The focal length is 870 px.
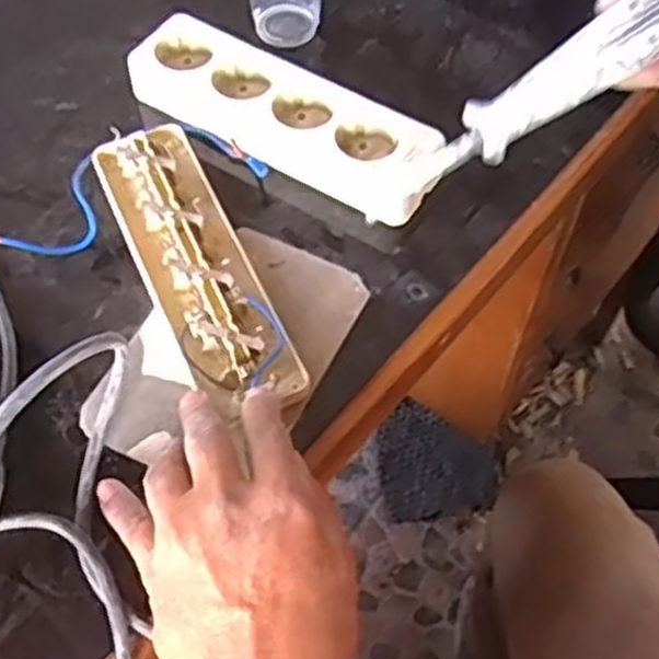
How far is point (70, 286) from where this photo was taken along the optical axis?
490 mm

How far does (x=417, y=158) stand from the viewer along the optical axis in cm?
49.6

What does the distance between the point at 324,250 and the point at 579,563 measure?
1.109 ft

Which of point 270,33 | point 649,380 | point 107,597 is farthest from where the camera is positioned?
point 649,380

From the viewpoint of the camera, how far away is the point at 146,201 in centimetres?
50.5

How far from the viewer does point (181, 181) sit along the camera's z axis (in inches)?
20.36

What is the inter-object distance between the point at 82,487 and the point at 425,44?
373 mm

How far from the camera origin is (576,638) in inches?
24.59

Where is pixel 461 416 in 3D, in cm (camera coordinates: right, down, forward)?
(13.9, 9.2, 91.5)

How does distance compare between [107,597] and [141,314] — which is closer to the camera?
[107,597]

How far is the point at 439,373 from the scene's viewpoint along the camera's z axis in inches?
34.26

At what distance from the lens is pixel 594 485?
2.389 ft

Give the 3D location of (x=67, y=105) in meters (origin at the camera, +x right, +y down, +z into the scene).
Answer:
(-0.168, -0.143, 0.564)

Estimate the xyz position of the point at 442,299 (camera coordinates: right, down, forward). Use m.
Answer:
(0.064, -0.017, 0.491)

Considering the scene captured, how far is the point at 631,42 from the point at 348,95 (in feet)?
0.696

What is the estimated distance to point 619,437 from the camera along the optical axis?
4.175ft

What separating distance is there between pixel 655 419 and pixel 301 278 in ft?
3.023

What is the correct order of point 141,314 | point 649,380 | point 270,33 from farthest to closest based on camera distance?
point 649,380
point 270,33
point 141,314

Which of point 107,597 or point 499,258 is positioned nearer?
point 107,597

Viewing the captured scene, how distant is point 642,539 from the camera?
68.4 centimetres

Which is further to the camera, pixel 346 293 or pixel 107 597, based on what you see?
pixel 346 293

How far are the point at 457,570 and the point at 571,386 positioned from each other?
13.61 inches

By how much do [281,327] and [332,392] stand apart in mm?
44
